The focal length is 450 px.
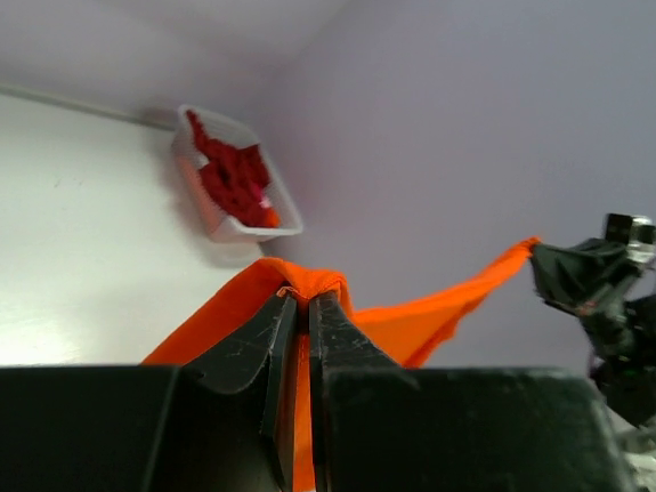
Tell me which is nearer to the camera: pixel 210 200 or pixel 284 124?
pixel 210 200

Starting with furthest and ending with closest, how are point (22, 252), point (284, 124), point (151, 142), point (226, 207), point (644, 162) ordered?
point (284, 124)
point (151, 142)
point (226, 207)
point (644, 162)
point (22, 252)

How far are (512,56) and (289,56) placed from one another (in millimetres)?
539

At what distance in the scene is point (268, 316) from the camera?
10.8cm

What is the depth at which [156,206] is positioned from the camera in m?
0.916

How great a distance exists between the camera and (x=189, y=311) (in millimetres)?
836

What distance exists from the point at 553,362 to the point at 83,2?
3.416 ft

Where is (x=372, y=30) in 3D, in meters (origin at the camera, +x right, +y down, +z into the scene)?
(0.101, -0.489, 1.004)

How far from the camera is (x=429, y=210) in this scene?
3.114 feet

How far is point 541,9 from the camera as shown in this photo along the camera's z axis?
0.814 metres

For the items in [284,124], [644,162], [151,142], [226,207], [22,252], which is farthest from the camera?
[284,124]

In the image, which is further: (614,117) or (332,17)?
(332,17)

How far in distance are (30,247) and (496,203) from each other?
813 mm

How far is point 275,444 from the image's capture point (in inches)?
3.11

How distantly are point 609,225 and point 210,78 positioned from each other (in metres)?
0.884

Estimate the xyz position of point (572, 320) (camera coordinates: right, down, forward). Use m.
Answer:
(0.442, 0.134, 0.808)

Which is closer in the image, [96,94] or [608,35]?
[608,35]

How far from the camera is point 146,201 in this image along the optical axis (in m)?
0.901

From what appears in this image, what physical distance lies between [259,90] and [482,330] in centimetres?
81.5

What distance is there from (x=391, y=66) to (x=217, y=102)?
1.497ft

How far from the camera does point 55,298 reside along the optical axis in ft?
2.135

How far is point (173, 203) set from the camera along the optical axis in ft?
3.150

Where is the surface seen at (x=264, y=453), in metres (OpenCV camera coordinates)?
(-0.009, 0.031, 0.066)
